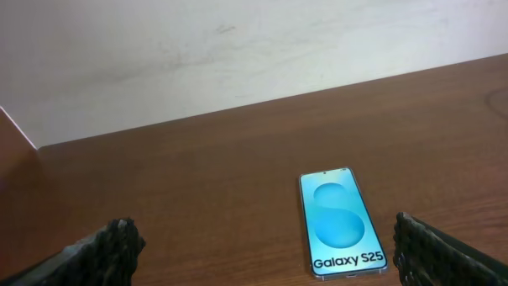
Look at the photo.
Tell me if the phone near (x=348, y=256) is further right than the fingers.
Yes.

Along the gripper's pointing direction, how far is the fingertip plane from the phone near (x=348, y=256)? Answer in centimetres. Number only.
11.0

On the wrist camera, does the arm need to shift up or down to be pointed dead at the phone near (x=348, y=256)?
down

